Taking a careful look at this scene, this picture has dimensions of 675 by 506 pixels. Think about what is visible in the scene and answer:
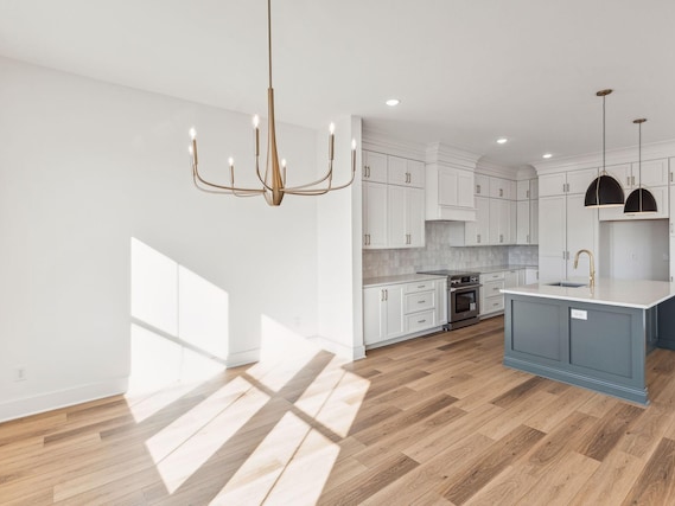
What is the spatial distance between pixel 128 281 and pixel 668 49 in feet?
15.1

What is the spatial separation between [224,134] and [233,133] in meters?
0.10

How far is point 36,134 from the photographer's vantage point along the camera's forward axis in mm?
2919

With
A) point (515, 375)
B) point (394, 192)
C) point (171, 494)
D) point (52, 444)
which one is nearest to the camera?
point (171, 494)

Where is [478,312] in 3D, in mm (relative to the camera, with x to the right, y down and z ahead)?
(2249, 950, 6224)

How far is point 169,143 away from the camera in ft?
11.7

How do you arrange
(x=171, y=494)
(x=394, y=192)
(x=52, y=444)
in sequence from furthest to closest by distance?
(x=394, y=192) → (x=52, y=444) → (x=171, y=494)

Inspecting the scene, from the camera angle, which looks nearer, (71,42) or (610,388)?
(71,42)

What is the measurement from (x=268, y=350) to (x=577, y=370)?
3.09 metres

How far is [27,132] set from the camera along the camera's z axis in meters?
2.88

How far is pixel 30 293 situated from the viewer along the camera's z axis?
2907 mm

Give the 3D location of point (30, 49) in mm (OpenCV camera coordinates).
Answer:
(-2245, -1489, 2696)

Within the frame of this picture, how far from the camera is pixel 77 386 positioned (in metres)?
3.11

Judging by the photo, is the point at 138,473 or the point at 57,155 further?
the point at 57,155

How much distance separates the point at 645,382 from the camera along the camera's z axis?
3.57 meters

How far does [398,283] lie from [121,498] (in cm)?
367

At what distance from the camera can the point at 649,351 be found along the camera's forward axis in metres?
4.38

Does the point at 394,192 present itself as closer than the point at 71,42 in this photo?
No

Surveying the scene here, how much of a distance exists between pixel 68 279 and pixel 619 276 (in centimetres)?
775

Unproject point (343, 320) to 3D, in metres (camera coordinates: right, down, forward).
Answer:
(0.06, 0.79, 4.47)

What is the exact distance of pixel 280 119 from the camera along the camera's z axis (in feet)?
14.1

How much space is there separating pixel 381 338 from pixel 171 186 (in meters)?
2.99

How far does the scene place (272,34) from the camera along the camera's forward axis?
8.45 ft
